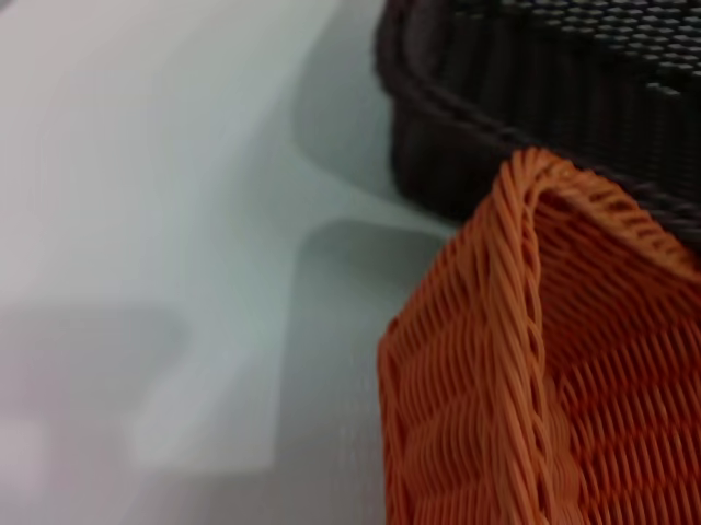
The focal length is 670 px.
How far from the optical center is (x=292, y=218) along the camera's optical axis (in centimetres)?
38.1

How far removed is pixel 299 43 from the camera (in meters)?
0.44

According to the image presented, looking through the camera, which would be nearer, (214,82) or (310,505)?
(310,505)

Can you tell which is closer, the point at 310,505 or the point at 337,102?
the point at 310,505

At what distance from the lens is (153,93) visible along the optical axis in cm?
40.4

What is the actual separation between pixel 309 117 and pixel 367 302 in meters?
0.13

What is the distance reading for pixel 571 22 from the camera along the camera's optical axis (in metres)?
0.48

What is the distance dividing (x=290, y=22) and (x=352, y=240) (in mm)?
167

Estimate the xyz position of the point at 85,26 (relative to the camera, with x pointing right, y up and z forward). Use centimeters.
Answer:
(-15.8, 14.7, 41.3)

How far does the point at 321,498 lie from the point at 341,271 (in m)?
0.12

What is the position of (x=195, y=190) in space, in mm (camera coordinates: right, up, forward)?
(-83, 42, 376)

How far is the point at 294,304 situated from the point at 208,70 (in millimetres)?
167

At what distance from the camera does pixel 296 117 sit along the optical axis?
0.41 m

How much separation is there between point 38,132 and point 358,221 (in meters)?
0.18

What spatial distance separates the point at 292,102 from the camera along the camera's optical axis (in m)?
0.42

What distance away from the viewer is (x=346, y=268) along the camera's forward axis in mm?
373

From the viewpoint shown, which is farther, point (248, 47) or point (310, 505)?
point (248, 47)

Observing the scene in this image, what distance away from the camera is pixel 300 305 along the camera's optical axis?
0.36 m

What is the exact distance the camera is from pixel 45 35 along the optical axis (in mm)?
404

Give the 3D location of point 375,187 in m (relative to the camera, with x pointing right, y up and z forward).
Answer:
(0.019, 0.047, 0.400)

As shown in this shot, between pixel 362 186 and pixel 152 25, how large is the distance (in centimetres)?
17.1
